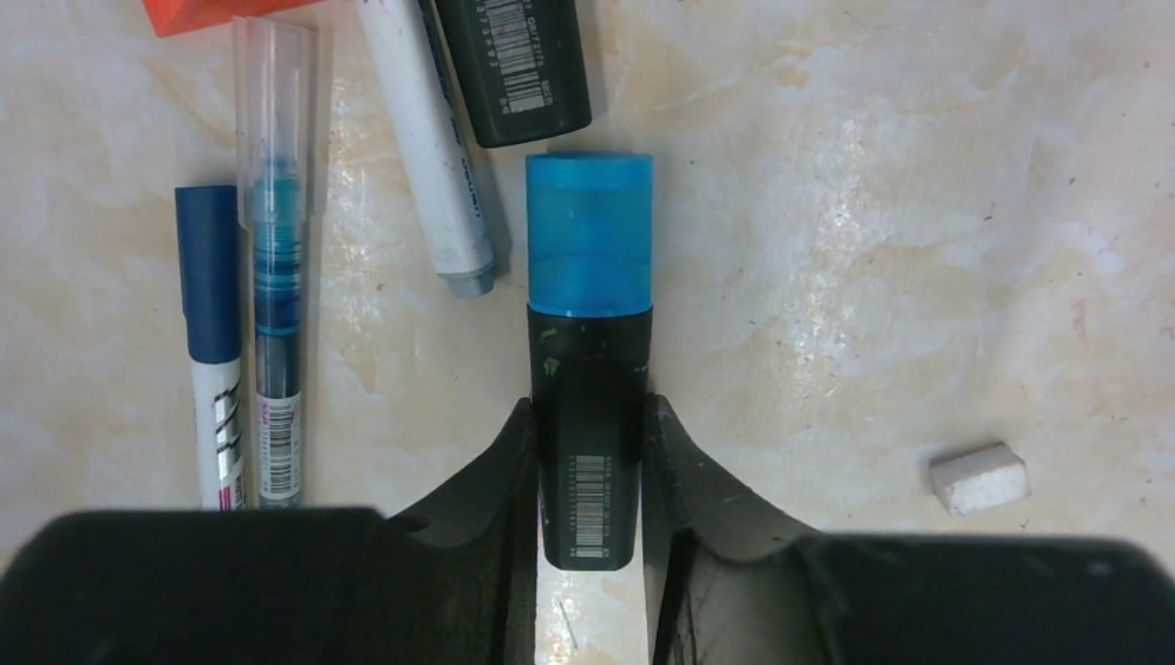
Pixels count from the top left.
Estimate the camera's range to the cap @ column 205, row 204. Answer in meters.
0.124m
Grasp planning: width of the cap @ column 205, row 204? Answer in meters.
0.012m
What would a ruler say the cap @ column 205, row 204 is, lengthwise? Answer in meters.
0.040m
